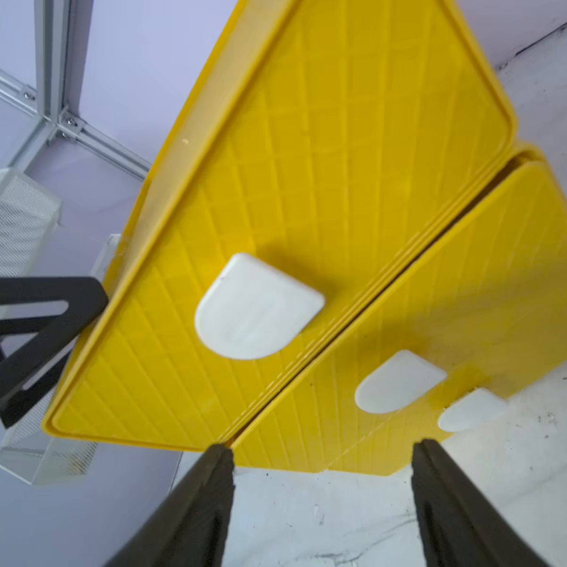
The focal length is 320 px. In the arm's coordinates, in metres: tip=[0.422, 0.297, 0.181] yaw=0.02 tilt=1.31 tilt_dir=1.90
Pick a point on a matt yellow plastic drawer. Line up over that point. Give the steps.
Matt yellow plastic drawer: at (505, 298)
Spot straight below the gripper: (533, 511)
Gap right in the picture ≈ 0.051 m (measured parallel to the ground, though from here the point appears left of the landing spot)
Gap up in the picture ≈ 0.058 m
Picture right, in the arm's axes = (cos(yaw), sin(yaw)) = (cos(0.02), sin(0.02)) = (1.000, 0.020)
Picture up, in the arm's axes = (-sin(yaw), cos(yaw)) = (-0.020, 1.000)
Move = gap right × picture right + gap up × picture up = 0.051 × (1.000, 0.020) + 0.058 × (-0.020, 1.000) = (0.050, 0.059) m
Target = tip + move = (0.422, 0.297) + (0.050, 0.059) = (0.472, 0.356) m
Length of the move = √(0.050² + 0.059²) = 0.077 m
Lined up to begin with (within 0.02 m)? 0.077 ≥ 0.02, so no
